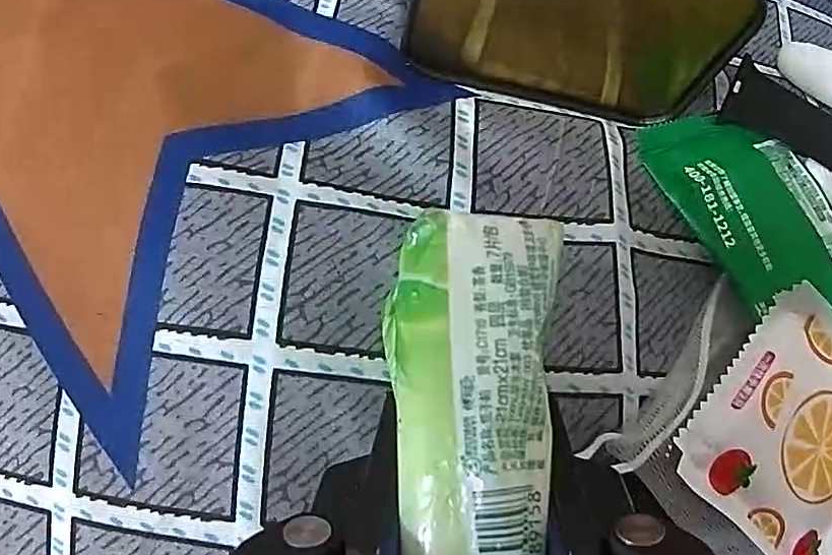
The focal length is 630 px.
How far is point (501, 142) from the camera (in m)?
0.16
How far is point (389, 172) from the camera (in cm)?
15.2
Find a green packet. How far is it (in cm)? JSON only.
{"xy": [746, 196], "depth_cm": 16.5}
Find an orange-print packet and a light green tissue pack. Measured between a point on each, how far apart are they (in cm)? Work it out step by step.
Orange-print packet: pixel (791, 439), depth: about 13.5 cm
Light green tissue pack: pixel (469, 302), depth: about 8.8 cm
Offset across the image: about 8.9 cm
Depth offset = 13.5 - 8.8 = 4.7 cm
Distance = sqrt(offset across the image^2 + depth offset^2) = sqrt(8.9^2 + 4.7^2) = 10.1 cm
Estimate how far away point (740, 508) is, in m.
0.13
